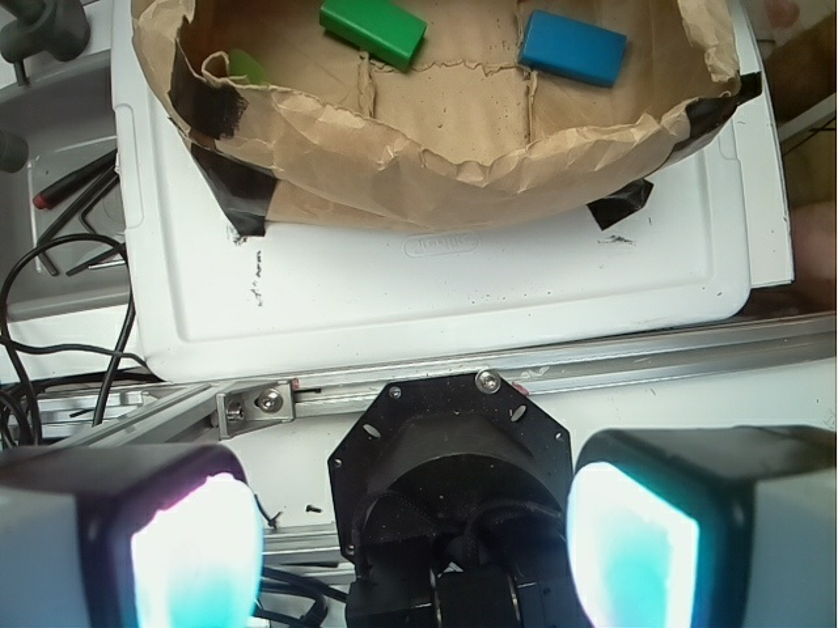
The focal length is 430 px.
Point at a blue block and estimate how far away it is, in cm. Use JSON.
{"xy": [572, 46], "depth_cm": 26.9}
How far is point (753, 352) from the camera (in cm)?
28.6
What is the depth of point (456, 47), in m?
0.291
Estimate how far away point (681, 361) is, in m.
0.285
